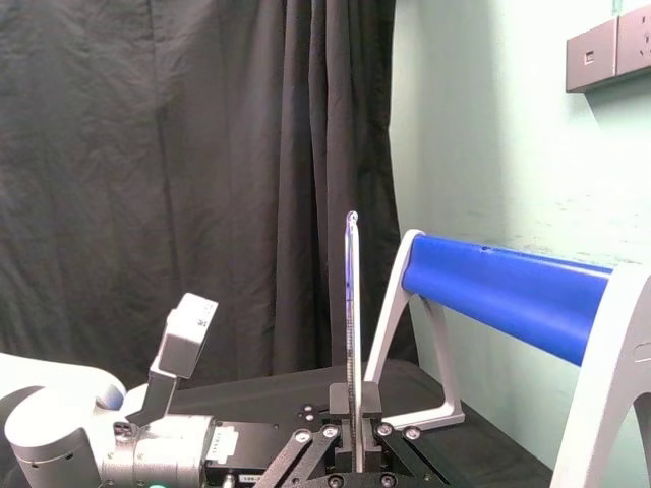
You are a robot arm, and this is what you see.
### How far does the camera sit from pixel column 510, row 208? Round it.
33 inches

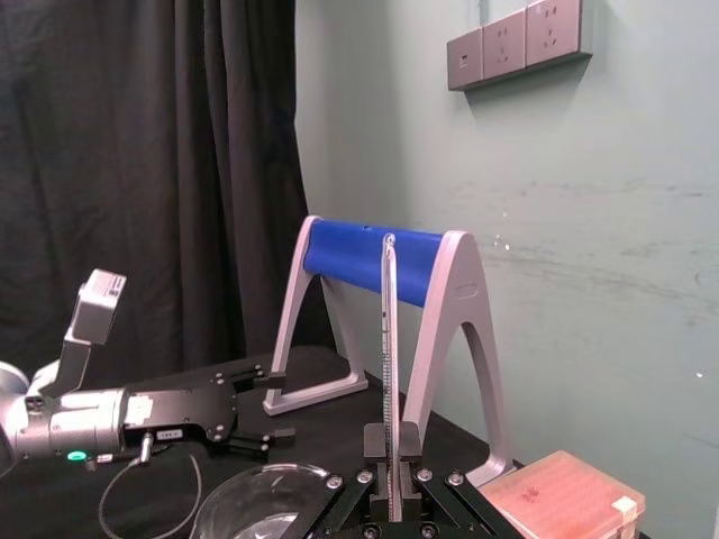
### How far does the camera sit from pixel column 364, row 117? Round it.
44 inches

